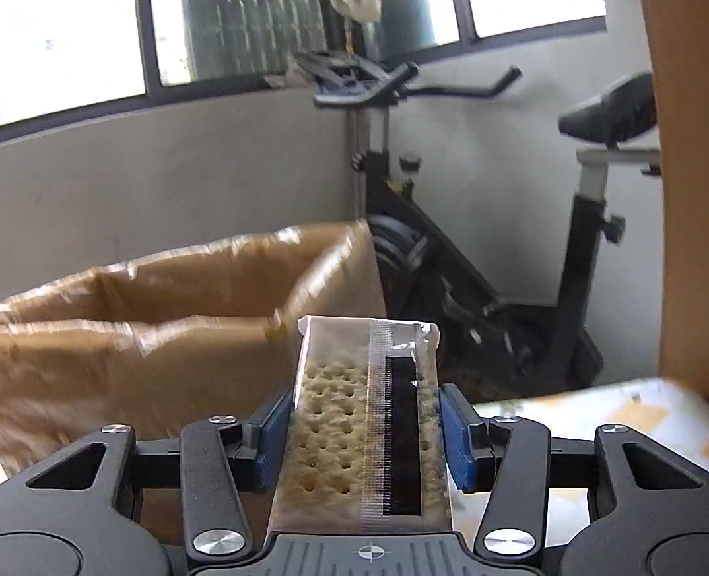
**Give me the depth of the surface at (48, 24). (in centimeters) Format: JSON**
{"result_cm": 111.8}

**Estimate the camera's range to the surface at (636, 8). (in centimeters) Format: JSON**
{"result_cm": 85.0}

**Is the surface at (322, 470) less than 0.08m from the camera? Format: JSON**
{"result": false}

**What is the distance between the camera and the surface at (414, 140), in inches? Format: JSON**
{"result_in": 59.5}

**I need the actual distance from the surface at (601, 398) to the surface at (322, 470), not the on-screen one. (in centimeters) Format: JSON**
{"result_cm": 46.7}

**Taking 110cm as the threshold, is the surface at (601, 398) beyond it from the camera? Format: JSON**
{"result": false}

